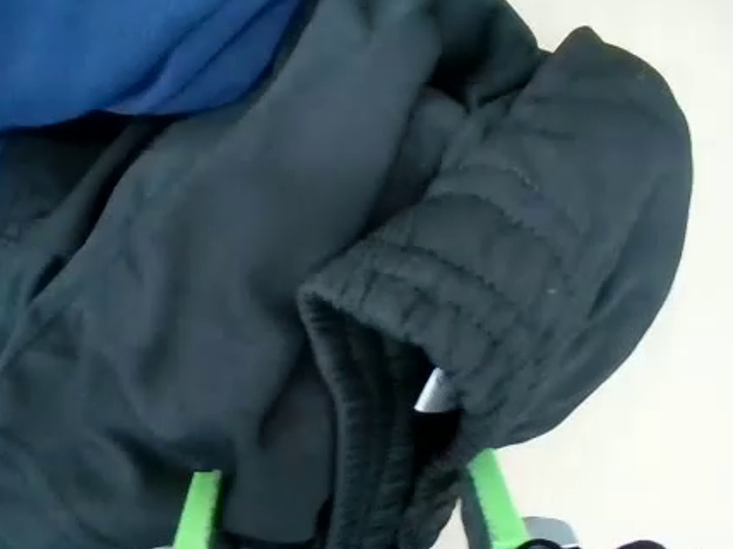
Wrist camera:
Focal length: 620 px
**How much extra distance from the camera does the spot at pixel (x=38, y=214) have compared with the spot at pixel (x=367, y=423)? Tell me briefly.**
2.9 centimetres farther.

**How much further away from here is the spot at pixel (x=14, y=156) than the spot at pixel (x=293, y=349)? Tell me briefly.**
2.7 centimetres behind.

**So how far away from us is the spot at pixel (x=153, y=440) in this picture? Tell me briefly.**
The depth is 12.6 centimetres.

